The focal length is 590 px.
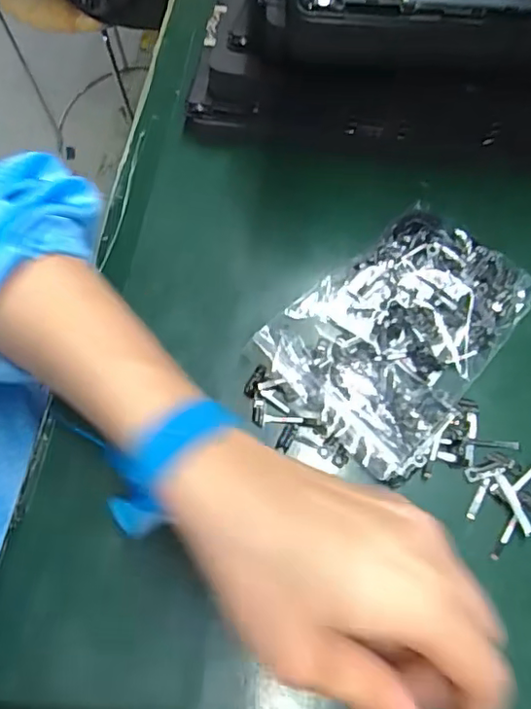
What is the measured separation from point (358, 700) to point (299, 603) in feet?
0.139

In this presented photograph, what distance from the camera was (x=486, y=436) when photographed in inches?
12.66

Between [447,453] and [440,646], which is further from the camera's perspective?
[447,453]

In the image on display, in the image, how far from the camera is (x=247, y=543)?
21.1 cm

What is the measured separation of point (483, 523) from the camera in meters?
0.311

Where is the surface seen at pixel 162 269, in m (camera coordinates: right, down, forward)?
(-0.064, -0.053, 0.358)

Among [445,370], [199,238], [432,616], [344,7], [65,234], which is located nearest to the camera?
[432,616]

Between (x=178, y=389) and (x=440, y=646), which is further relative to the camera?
(x=178, y=389)

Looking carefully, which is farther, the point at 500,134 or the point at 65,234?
the point at 500,134

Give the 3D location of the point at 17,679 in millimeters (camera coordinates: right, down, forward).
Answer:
(-118, 152, 289)

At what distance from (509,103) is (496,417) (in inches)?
6.73

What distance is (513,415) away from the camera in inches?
12.78

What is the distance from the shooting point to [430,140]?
1.153 ft

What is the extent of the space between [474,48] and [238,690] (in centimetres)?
31.2

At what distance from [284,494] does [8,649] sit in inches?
7.02

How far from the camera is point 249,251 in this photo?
0.358 meters

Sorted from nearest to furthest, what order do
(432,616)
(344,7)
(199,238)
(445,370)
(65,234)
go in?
(432,616) → (344,7) → (65,234) → (445,370) → (199,238)

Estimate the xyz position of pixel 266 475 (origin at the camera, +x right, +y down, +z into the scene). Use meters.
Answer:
(0.000, 0.044, 0.227)

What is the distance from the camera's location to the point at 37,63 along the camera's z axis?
1266 mm

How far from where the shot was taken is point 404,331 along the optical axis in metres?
0.332

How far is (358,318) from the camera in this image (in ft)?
1.100

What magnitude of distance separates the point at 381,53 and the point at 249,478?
0.199 metres

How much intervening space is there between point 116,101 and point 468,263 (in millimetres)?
1213
